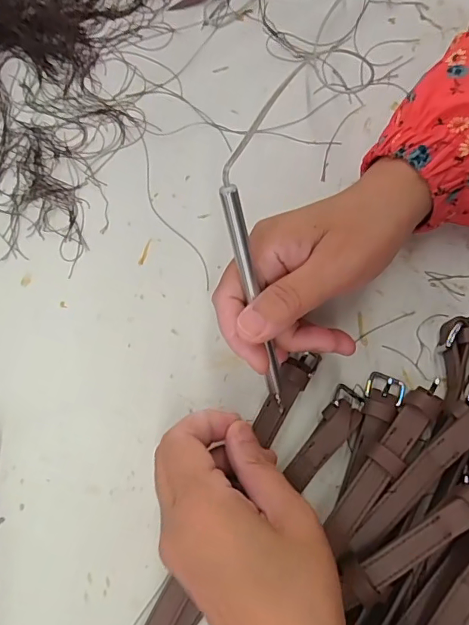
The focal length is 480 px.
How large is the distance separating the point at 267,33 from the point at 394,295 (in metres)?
0.226

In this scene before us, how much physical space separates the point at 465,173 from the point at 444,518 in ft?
0.603

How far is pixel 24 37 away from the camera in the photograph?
369 mm

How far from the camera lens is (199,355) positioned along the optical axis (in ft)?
1.020

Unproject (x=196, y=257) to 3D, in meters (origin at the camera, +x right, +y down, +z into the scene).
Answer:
(-0.026, -0.038, 0.329)

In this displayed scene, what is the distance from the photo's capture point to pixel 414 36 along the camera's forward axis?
35.9 cm

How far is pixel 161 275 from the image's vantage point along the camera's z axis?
32.7cm

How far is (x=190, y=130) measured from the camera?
351 millimetres

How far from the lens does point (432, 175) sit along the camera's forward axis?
0.258 meters

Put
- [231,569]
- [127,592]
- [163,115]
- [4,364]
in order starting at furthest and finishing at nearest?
1. [163,115]
2. [4,364]
3. [127,592]
4. [231,569]

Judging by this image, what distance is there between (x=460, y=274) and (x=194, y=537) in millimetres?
229

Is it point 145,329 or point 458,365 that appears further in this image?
point 145,329

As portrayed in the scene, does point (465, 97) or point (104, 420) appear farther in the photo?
point (104, 420)

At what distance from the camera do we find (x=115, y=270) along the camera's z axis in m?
0.331

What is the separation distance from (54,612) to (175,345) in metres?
0.167

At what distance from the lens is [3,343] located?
0.323 meters

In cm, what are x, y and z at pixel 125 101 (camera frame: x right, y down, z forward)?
(-8.3, -16.1, 35.8)

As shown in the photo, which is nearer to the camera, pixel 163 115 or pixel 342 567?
pixel 342 567

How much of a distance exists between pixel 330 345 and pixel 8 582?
0.232 meters

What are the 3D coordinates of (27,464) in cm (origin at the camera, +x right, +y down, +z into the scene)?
(-12.9, 9.5, 30.0)

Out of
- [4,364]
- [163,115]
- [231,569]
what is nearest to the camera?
[231,569]

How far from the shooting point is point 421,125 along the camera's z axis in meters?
0.265

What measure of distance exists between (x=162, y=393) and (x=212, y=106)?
0.215m
